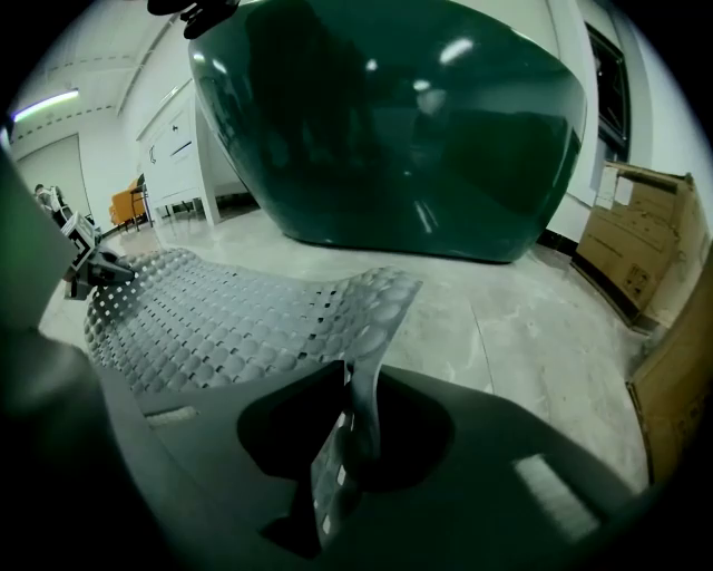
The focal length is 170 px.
**Question:** What distance is the surface at (435, 147) from the camera at? Give it in centimetres. Digits only.
**Answer:** 20.7

**Question:** Kindly provide the distance between the mat near (246, 318) and the surface at (308, 342). Give it in centimetres. Digits only.
**Answer:** 10.5

**Question:** Give the range difference of the mat near (246, 318) relative to the surface at (308, 342). Give it in centimetres. Digits only.
**Answer:** 2.9

**Question:** Ranking the surface at (428, 192) and the surface at (270, 199) by distance from the camera, which comes out farther?
**Answer:** surface at (270, 199)

**Question:** What's the spatial distance between the surface at (428, 192) and the surface at (270, 199)? Give it in centimetres. Digits only.
**Answer:** 34.2

**Question:** Give me the depth of the surface at (311, 332). Give it in centimetres. Digits only.
**Answer:** 19.5

**Question:** Along the viewing direction, how far away is the surface at (212, 232)? Give it in centimetres. Digits only.
**Answer:** 56.5

